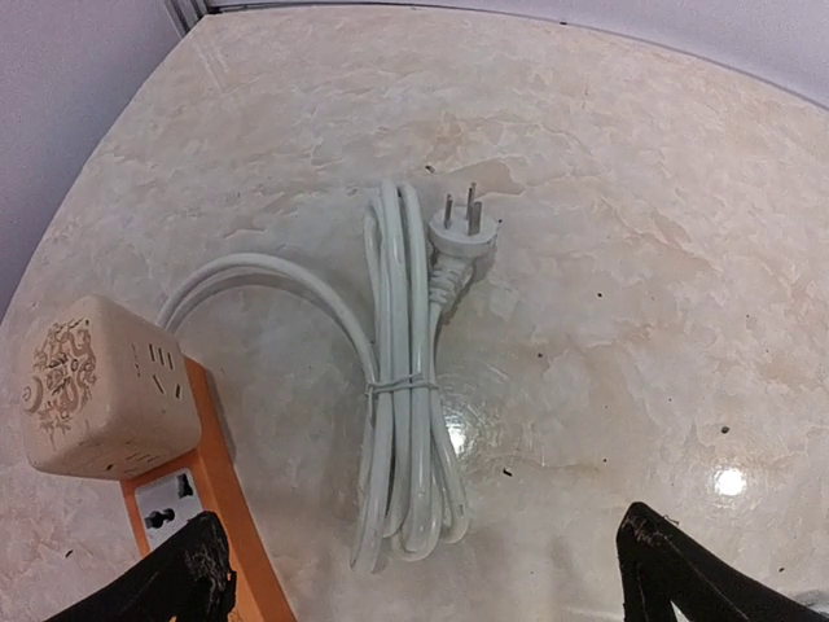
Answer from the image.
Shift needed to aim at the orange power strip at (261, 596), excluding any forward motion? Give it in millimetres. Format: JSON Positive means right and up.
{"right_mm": -66, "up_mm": -89}
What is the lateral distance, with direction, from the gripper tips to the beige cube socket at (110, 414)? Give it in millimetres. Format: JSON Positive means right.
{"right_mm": -100}
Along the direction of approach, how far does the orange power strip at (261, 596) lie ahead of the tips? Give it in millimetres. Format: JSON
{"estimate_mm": 28}
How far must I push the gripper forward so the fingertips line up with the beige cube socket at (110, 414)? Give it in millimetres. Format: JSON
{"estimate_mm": 35}
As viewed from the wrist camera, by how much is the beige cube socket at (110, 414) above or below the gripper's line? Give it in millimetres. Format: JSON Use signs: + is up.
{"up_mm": 3}
